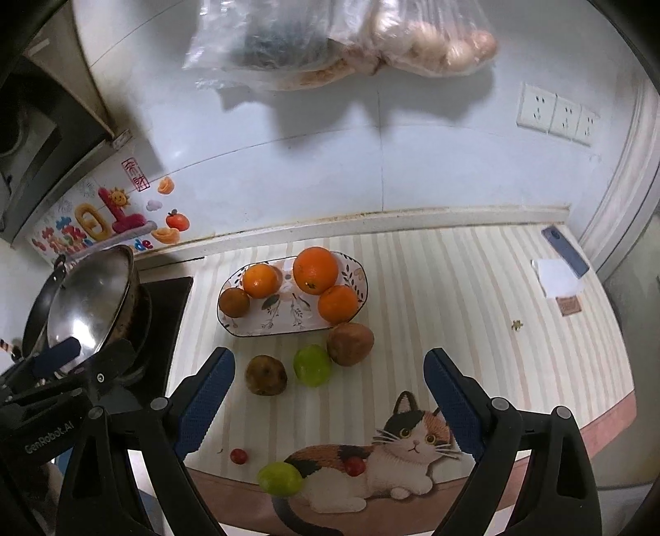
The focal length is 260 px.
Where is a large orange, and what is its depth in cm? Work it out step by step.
Position in the image: (314, 266)
Opposite edges: (296, 283), (333, 256)
Span in the image = √((333 − 296)² + (283 − 256)²) = 46 px
True span ≈ 7.5 cm
Depth = focal length × true span ÷ span in the image = 260 × 7.5 ÷ 46 = 42.4 cm
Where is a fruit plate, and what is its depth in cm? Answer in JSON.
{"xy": [287, 311], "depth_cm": 44.7}
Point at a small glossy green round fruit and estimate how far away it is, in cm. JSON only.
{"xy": [278, 479], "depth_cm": 25.3}
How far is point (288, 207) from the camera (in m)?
0.49
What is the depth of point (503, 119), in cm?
30.3
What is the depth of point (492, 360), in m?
0.34
